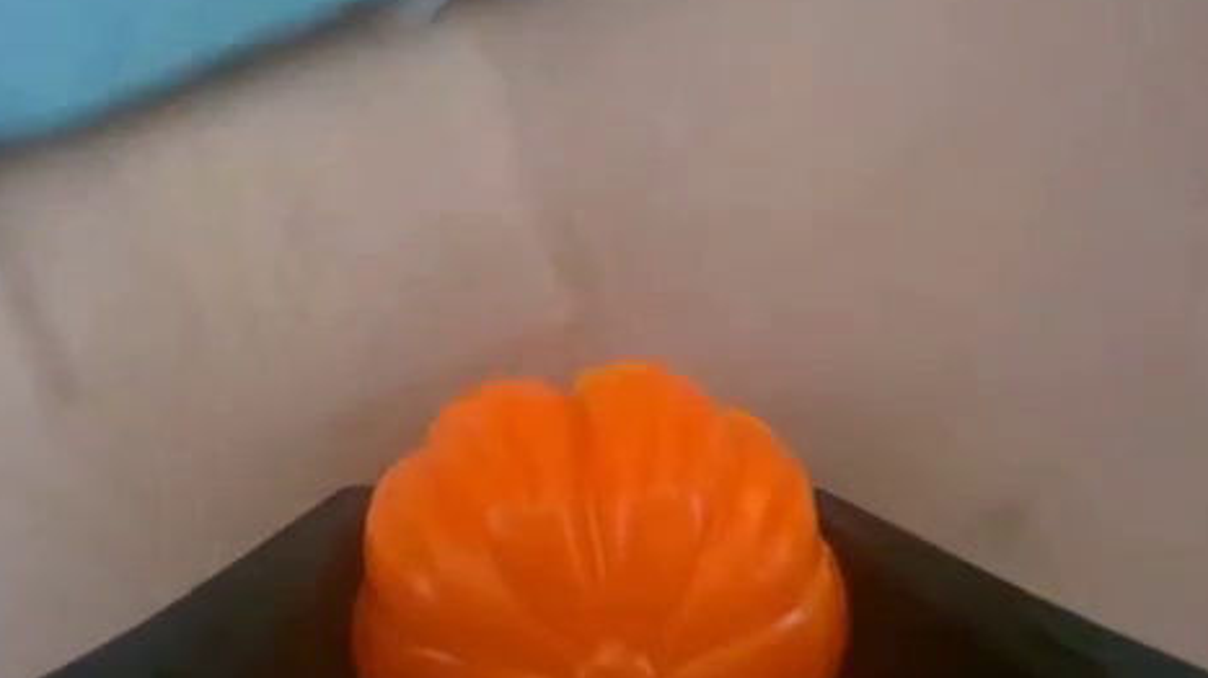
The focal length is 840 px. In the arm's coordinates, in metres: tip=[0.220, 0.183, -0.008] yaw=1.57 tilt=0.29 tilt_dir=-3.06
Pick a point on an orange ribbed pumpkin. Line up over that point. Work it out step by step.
Orange ribbed pumpkin: pixel (601, 599)
Where the gripper would land: (602, 525)
Gap right in the picture: about -0.002 m
Gap up in the picture: about 0.002 m
Picture right, in the arm's axes = (cos(yaw), sin(yaw)) = (cos(1.57), sin(1.57)) = (0.001, 1.000)
Picture up, in the arm's axes = (-sin(yaw), cos(yaw)) = (-1.000, 0.001)
Move = gap right * picture right + gap up * picture up = -0.002 * (0.001, 1.000) + 0.002 * (-1.000, 0.001) = (-0.002, -0.002) m
Goal = tip + move = (0.220, 0.183) + (-0.002, -0.002) = (0.218, 0.181) m
Length of the move = sqrt((-0.002)^2 + (-0.002)^2) = 0.003 m
Lined up before moving (within 0.02 m)? 0.003 < 0.02, so yes
